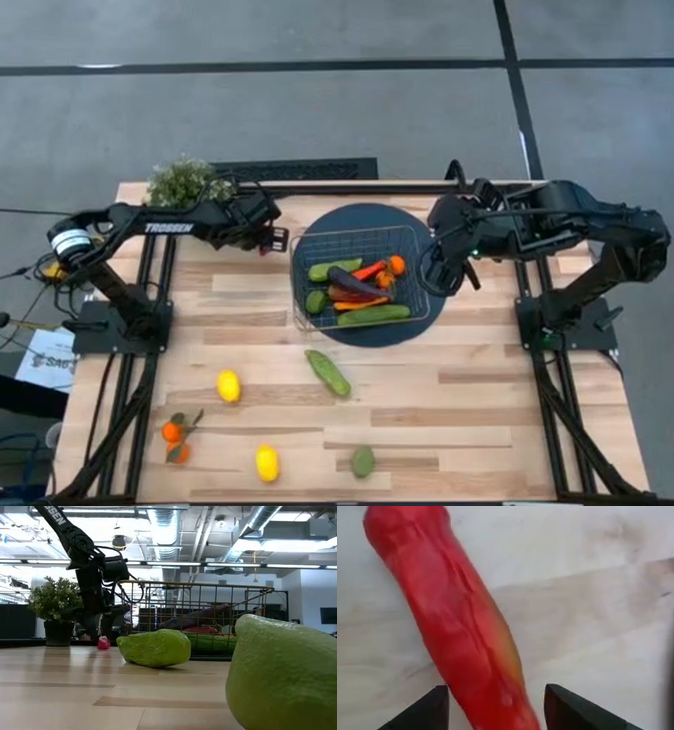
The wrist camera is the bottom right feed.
- Say whether the red pepper at (458, 624) is less than 2 centimetres from the pincer tips.
a) No
b) Yes
- a
